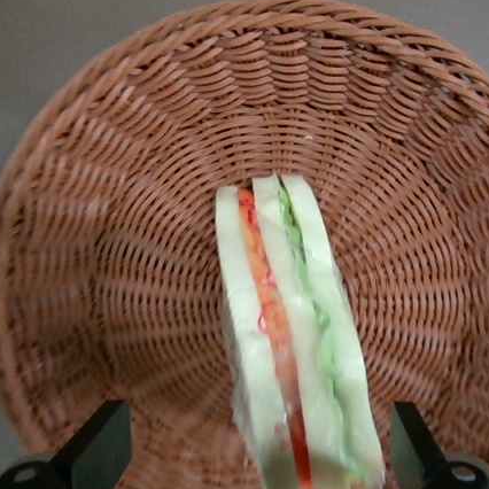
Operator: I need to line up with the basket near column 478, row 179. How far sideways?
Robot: Right by 104 mm
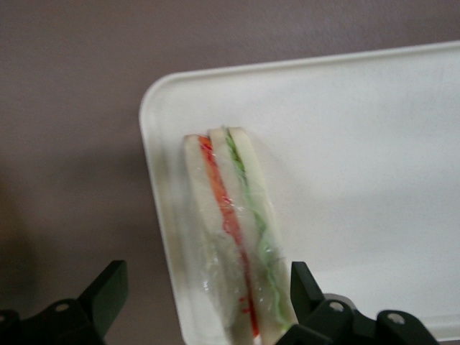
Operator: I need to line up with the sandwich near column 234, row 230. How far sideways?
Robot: Right by 14 mm
